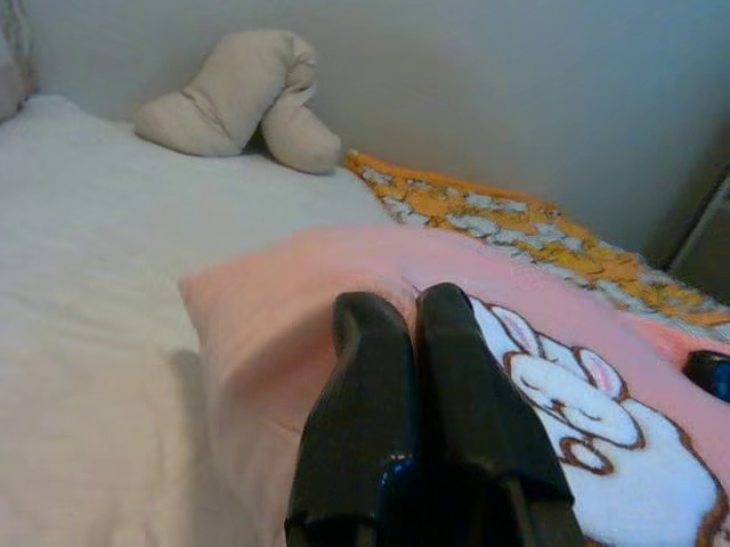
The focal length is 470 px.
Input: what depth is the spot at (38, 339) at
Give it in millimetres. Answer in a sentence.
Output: The camera sees the spot at (38, 339) at a depth of 405 millimetres.
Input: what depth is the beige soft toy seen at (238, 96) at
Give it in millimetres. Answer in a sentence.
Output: The camera sees the beige soft toy seen at (238, 96) at a depth of 1030 millimetres.
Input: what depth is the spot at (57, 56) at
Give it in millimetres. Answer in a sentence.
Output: The camera sees the spot at (57, 56) at a depth of 1040 millimetres.
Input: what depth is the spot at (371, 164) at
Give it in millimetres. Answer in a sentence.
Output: The camera sees the spot at (371, 164) at a depth of 1301 millimetres.
